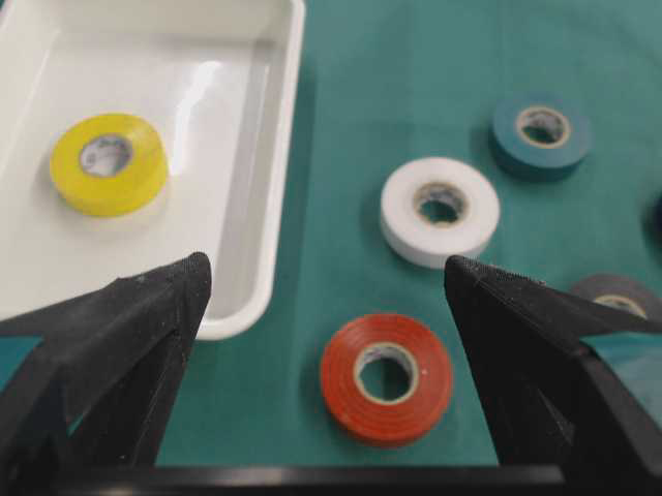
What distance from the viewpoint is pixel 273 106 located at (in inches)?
18.05

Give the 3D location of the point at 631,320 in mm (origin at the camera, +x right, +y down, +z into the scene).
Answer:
(52, 13, 110)

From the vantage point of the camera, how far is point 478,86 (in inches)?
19.92

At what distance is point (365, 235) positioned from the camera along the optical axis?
436 mm

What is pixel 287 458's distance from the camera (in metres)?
0.363

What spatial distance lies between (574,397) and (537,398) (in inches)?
1.29

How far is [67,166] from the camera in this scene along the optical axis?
43.2cm

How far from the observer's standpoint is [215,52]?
51.8cm

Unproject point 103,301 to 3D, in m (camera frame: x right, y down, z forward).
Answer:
(-0.039, 0.011, 0.119)

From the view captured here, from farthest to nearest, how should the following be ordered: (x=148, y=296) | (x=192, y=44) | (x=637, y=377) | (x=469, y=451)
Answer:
(x=192, y=44) > (x=469, y=451) > (x=148, y=296) > (x=637, y=377)

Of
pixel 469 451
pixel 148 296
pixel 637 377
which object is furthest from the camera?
pixel 469 451

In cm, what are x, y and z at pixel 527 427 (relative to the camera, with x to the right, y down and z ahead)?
(4.0, 3.6, 12.7)

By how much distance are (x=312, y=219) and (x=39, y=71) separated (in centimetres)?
24.8

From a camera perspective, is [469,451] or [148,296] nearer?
[148,296]

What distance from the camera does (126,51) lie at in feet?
1.695

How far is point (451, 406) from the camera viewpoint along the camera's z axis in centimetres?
37.9

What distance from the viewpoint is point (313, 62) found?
51.6cm

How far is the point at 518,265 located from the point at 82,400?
14.58 inches

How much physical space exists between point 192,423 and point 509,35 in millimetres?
389

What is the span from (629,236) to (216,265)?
0.274 meters

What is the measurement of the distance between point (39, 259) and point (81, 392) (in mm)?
358

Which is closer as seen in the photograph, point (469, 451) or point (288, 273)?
point (469, 451)

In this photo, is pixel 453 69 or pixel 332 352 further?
pixel 453 69
